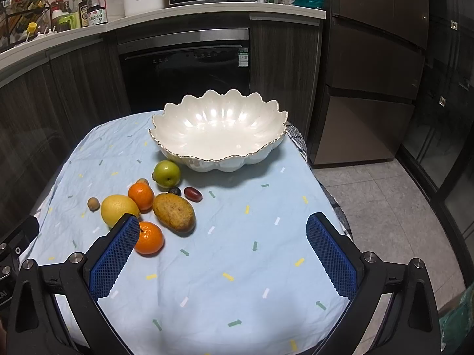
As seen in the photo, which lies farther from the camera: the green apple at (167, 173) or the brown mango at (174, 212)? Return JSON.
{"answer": "green apple"}
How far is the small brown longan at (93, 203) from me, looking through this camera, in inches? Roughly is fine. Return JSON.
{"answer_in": 12}
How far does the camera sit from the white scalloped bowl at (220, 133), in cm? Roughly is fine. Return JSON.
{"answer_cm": 47}
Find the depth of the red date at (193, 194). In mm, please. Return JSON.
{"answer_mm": 320}
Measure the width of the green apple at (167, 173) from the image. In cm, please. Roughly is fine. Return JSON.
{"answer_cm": 5}
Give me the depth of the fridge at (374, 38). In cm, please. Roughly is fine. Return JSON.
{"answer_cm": 61}
